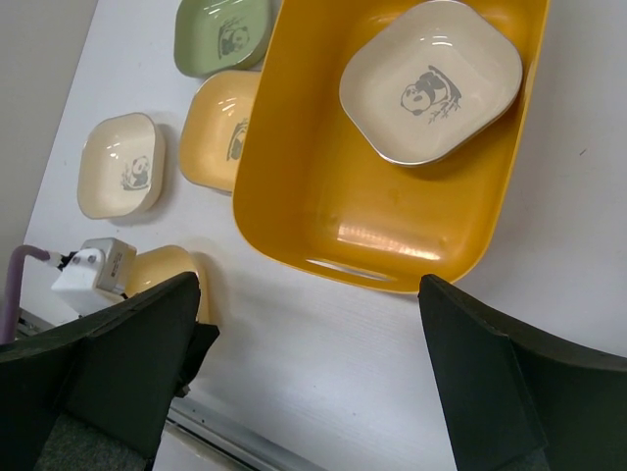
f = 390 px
1. From the jaws, how far left or right is the cream plate at (438, 74) in inches?
Close to 4.6 inches to the right.
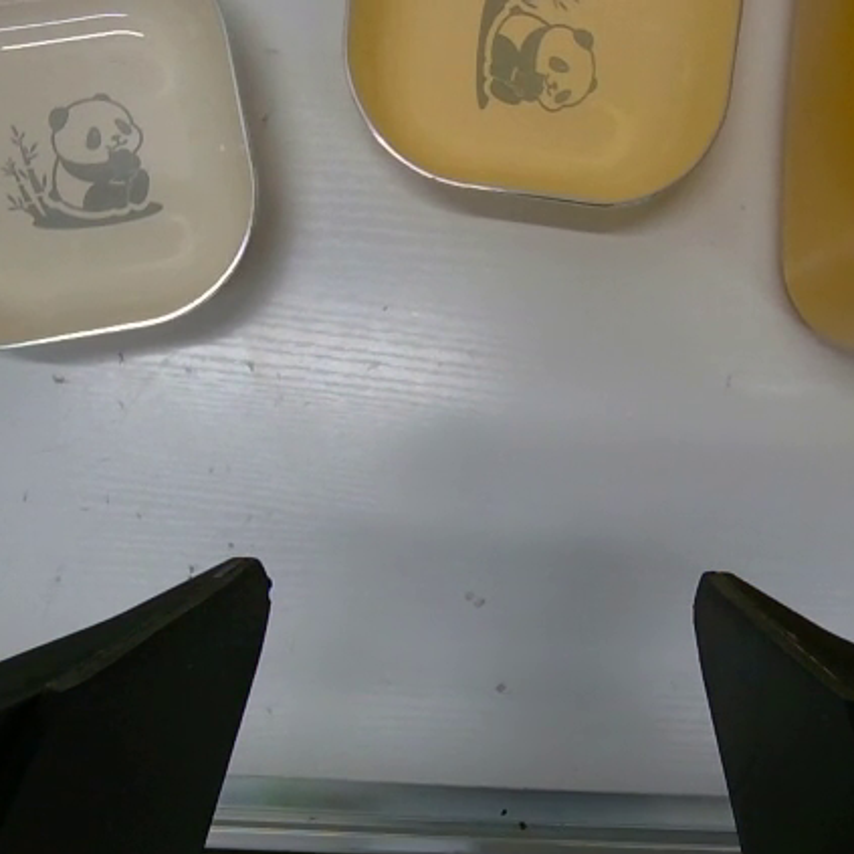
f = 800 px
2. From the jaws, how far left or right is the cream plate at (57, 170) in inches?
Close to 6.7 inches to the left.
